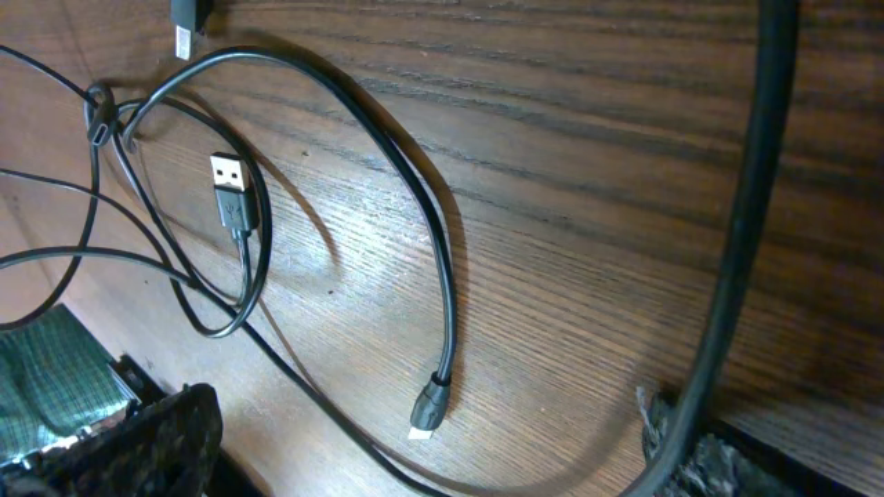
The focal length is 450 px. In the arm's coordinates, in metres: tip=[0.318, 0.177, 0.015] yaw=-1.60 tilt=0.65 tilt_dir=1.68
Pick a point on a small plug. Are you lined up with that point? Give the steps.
Small plug: pixel (431, 405)
Going straight down, the gripper lands at: (506, 337)
Offset right in the picture ≈ -0.021 m
Offset up in the picture ≈ -0.035 m
Picture right, in the arm's axes = (cos(yaw), sin(yaw)) = (cos(-1.60), sin(-1.60)) = (-0.029, -1.000)
Picture up, in the arm's axes = (-sin(yaw), cos(yaw)) = (1.000, -0.029)
Move = offset right · picture right + offset up · picture up = -0.021 · (-0.029, -1.000) + (-0.035) · (1.000, -0.029) = (-0.034, 0.022) m
Goal = tip + move = (0.318, 0.177) + (-0.034, 0.022) = (0.284, 0.199) m
Length of the move = √((-0.034)² + 0.022²) = 0.040 m
Lined up (within 0.02 m)? 0.040 ≥ 0.02, so no
